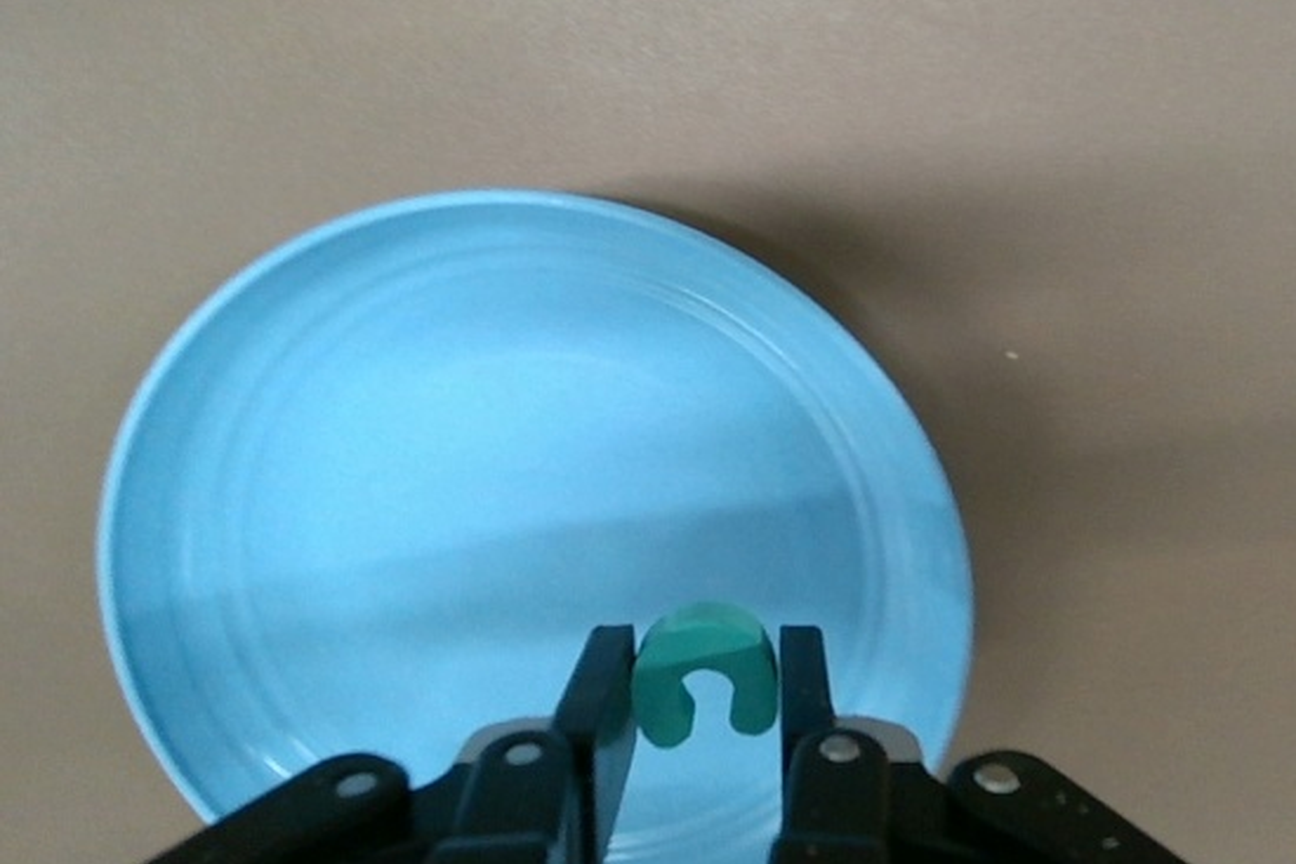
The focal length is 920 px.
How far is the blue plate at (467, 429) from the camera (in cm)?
20.2
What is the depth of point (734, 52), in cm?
19.9
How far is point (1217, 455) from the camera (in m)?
0.22
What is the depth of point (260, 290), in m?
0.19
